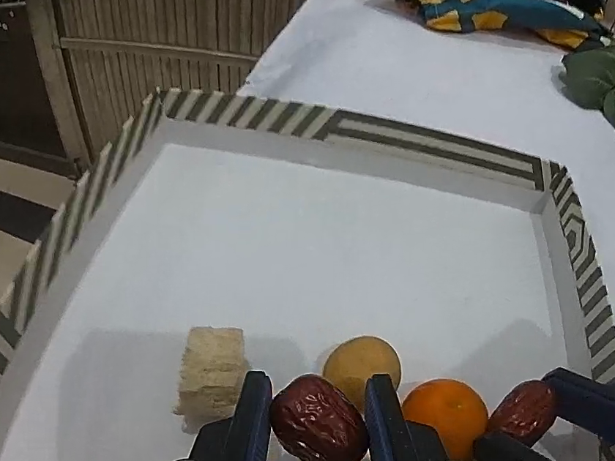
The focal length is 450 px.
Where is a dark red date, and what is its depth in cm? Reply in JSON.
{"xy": [319, 426], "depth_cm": 10.9}
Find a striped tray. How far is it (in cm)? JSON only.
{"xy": [331, 135], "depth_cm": 22.4}
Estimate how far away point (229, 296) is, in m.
0.184
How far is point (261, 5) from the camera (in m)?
0.652
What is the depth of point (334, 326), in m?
0.180
